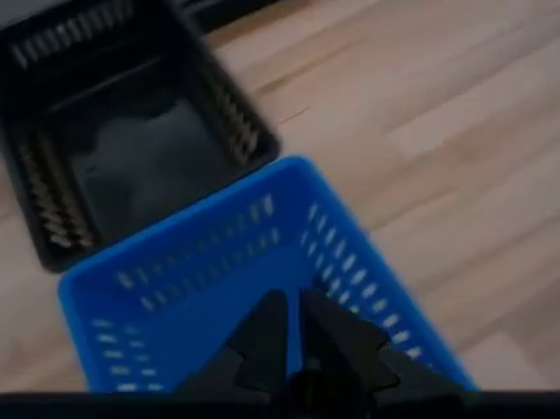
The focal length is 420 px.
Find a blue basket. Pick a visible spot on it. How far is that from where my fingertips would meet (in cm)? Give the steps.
Where the fingertips would meet: pixel (298, 309), depth ≈ 11.0 cm
Blue basket: pixel (160, 294), depth ≈ 20.2 cm
Forward = object depth − fingertip depth = 20.2 − 11.0 = 9.2 cm
Right of the fingertips ≈ -5.8 cm
Down from the fingertips ≈ 0.9 cm
Distance = √(forward² + right² + down²) = √(9.2² + (-5.8)² + 0.9²) = 10.9 cm
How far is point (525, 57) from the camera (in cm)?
26.2
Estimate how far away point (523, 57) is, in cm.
26.2
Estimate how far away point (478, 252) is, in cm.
21.4
